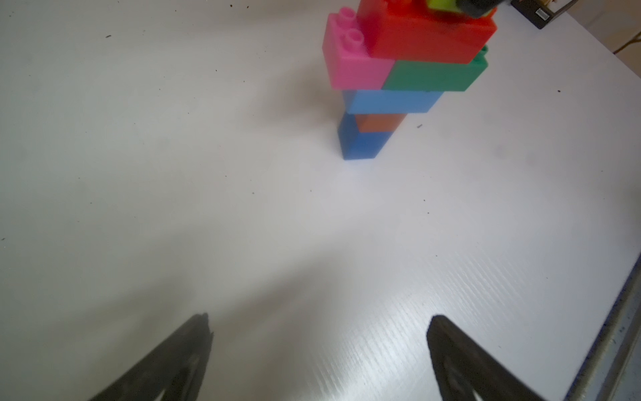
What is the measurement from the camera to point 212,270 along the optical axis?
149mm

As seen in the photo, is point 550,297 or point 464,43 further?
point 550,297

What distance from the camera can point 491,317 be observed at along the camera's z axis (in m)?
0.176

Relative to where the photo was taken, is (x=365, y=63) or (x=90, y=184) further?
(x=90, y=184)

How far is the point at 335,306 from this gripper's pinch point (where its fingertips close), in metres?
0.065

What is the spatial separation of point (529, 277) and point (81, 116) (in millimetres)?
383

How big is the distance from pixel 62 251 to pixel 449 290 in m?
0.266

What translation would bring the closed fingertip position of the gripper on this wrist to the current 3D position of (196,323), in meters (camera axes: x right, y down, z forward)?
(-0.047, -0.006, -0.010)

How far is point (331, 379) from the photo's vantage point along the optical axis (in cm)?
14.2

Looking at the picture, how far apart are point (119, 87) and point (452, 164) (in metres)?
0.302

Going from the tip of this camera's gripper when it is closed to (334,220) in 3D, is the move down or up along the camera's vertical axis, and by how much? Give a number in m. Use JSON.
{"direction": "up", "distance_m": 0.034}

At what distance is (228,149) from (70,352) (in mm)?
145

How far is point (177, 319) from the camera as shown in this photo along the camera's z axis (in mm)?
137

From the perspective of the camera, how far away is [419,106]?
146mm

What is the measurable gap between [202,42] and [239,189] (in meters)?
0.149

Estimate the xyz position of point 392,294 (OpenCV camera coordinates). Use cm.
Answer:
(5.5, 6.6, 16.7)

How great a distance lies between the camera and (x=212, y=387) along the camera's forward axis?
129 mm

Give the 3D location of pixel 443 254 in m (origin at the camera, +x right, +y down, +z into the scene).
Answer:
(0.104, 0.043, 0.186)

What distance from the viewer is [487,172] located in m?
0.227

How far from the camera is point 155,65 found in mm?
195

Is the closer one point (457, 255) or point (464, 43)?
point (464, 43)

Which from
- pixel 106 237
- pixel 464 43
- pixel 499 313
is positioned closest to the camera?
pixel 464 43

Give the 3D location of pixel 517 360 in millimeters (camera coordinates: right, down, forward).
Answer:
(150, 114, 169)

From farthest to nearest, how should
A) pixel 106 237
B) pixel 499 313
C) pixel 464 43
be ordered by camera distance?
1. pixel 499 313
2. pixel 106 237
3. pixel 464 43

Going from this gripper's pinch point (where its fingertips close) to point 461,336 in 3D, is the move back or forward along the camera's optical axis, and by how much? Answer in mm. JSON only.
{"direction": "back", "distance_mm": 17}

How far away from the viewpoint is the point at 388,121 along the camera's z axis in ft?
0.532

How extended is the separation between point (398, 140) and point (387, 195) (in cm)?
5.9
